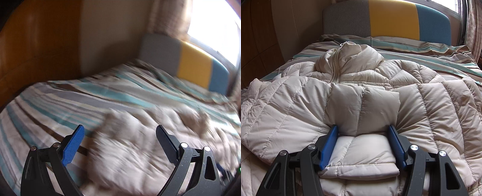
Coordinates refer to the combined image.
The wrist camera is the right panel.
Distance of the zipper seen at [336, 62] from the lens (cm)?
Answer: Roughly 18.3 cm.
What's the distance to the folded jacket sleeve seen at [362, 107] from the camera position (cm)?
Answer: It's roughly 10.8 cm from the lens.
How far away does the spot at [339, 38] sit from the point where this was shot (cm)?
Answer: 61.9 cm, roughly.
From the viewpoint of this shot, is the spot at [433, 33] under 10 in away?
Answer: No
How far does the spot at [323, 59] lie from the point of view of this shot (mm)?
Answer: 192 mm from the camera.
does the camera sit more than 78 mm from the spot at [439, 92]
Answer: Yes
